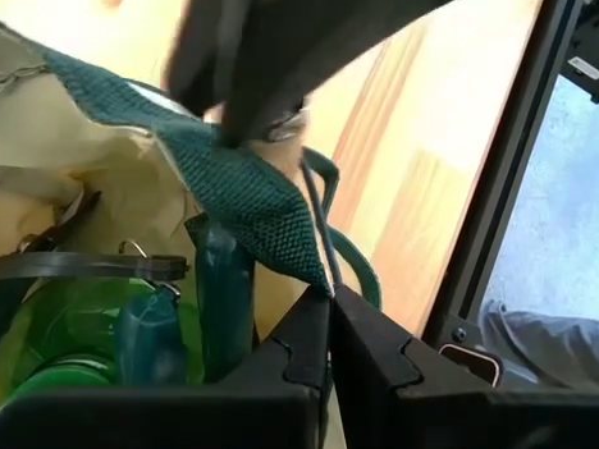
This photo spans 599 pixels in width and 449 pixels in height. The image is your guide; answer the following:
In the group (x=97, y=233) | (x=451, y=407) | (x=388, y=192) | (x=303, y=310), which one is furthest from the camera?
(x=388, y=192)

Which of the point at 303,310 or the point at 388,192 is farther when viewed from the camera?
the point at 388,192

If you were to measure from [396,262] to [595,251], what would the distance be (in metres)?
1.386

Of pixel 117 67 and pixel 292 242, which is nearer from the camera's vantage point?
pixel 292 242

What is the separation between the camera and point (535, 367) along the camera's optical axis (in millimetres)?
896

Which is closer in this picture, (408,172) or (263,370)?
(263,370)

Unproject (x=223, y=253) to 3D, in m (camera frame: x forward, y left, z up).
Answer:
(0.103, 0.019, -0.007)

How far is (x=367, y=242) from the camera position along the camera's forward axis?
9.91 inches

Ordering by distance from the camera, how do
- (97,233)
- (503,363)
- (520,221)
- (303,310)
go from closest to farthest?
(303,310) < (97,233) < (503,363) < (520,221)

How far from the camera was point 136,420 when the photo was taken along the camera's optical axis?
35 mm

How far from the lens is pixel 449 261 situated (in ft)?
0.883

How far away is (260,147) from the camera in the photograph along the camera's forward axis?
0.305 ft

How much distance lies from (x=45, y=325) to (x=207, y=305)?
0.251 feet

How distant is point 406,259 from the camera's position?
0.258 metres

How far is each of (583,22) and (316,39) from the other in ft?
1.704

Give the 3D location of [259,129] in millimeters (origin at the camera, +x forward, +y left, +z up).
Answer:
(76, 7, 17)

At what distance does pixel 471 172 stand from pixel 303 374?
9.88 inches

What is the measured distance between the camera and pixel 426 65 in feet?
0.910

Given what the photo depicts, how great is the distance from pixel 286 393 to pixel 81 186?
0.186 m

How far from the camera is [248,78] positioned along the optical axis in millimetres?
70

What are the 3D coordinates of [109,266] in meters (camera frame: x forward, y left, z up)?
(0.113, 0.053, -0.012)

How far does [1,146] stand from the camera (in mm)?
153

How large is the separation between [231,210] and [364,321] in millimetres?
39
